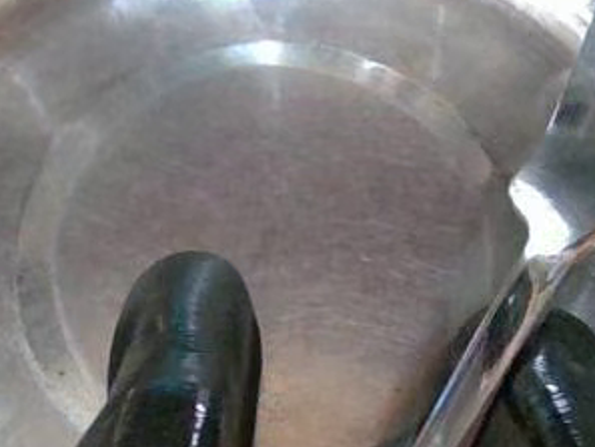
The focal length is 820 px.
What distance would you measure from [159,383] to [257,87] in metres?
0.078

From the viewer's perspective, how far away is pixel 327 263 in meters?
0.124

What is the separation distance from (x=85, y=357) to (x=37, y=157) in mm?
37

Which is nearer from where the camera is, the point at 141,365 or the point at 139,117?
the point at 141,365

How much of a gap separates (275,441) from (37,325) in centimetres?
4.0

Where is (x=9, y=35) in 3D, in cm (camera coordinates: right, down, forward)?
(-5.0, -3.2, 14.2)

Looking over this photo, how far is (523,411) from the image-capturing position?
0.074 meters

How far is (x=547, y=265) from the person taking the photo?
99mm

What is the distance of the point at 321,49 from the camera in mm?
144

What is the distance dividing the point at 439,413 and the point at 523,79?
76 millimetres

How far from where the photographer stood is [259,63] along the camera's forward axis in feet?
0.465

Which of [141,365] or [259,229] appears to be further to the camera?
[259,229]

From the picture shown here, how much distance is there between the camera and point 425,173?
133 millimetres

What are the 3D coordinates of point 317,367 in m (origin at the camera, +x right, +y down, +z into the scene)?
(0.003, 0.021, 0.117)

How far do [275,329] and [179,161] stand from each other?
3.4 cm

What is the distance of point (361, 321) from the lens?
0.120 m

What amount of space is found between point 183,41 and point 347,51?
0.029 metres

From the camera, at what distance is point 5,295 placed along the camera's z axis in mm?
122

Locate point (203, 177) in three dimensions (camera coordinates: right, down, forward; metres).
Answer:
(-0.015, -0.007, 0.133)

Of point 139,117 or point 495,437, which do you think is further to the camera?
point 139,117

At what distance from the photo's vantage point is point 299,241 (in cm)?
12.6
